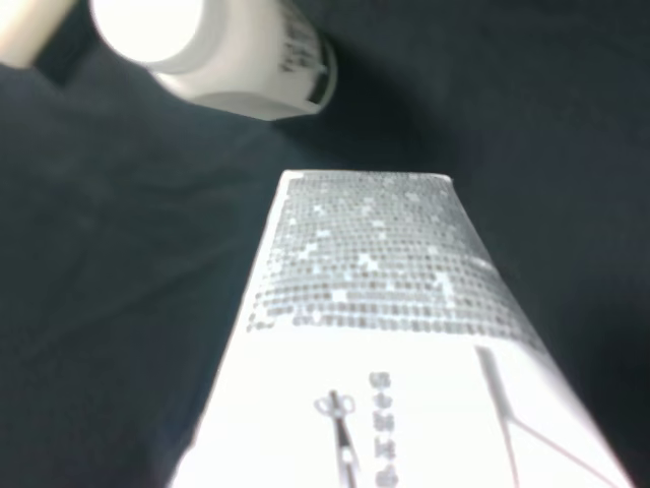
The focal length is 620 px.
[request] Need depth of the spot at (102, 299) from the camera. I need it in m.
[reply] approximately 0.392 meters
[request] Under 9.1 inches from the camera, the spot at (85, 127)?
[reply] no
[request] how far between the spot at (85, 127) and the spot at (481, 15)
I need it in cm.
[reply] approximately 23.9 centimeters
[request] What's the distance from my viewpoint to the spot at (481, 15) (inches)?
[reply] approximately 12.7 inches
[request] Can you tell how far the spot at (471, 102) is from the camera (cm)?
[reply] approximately 32.9 centimeters
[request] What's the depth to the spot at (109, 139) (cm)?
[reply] approximately 37.8 centimeters
